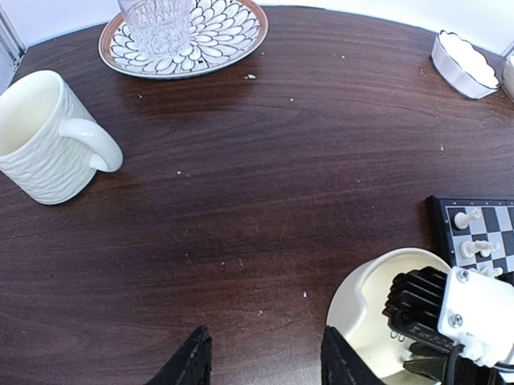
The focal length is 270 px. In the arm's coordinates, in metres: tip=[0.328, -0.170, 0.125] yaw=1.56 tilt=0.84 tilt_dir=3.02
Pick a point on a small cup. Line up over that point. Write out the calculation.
Small cup: pixel (54, 146)
Where the gripper would land: (249, 324)
Offset right in the picture ≈ -0.157 m
Offset up in the picture ≈ 0.111 m
Picture right, in the arm's axes = (cos(yaw), sin(yaw)) = (cos(1.56), sin(1.56)) = (0.011, 1.000)
Picture up, in the arm's axes = (-sin(yaw), cos(yaw)) = (-1.000, 0.011)
Move = offset right · picture right + offset up · picture up = -0.157 · (0.011, 1.000) + 0.111 · (-1.000, 0.011) = (-0.113, -0.156) m
New position = tip + move = (0.328, -0.170) + (-0.113, -0.156) = (0.215, -0.326) m
Distance to move = √((-0.113)² + (-0.156)²) = 0.193 m
Lined up already (within 0.02 m)? 0.193 ≥ 0.02, so no
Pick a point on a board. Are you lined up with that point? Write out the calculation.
Board: pixel (493, 228)
Where the gripper would land: (249, 324)
Offset right in the picture ≈ 0.281 m
Offset up in the picture ≈ 0.078 m
Picture right, in the arm's axes = (cos(yaw), sin(yaw)) = (cos(1.56), sin(1.56)) = (0.011, 1.000)
Picture up, in the arm's axes = (-sin(yaw), cos(yaw)) = (-1.000, 0.011)
Move = offset right · picture right + offset up · picture up = 0.281 · (0.011, 1.000) + 0.078 · (-1.000, 0.011) = (-0.075, 0.282) m
New position = tip + move = (0.328, -0.170) + (-0.075, 0.282) = (0.253, 0.112) m
Distance to move = √((-0.075)² + 0.282²) = 0.292 m
Lined up (within 0.02 m)? 0.292 ≥ 0.02, so no
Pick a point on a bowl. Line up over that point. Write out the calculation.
Bowl: pixel (464, 71)
Where the gripper would land: (249, 324)
Offset right in the picture ≈ 0.310 m
Offset up in the picture ≈ 0.312 m
Picture right, in the arm's axes = (cos(yaw), sin(yaw)) = (cos(1.56), sin(1.56)) = (0.011, 1.000)
Picture up, in the arm's axes = (-sin(yaw), cos(yaw)) = (-1.000, 0.011)
Move = offset right · picture right + offset up · picture up = 0.310 · (0.011, 1.000) + 0.312 · (-1.000, 0.011) = (-0.309, 0.313) m
New position = tip + move = (0.328, -0.170) + (-0.309, 0.313) = (0.019, 0.143) m
Distance to move = √((-0.309)² + 0.313²) = 0.440 m
Lined up already (within 0.02 m)? 0.440 ≥ 0.02, so no
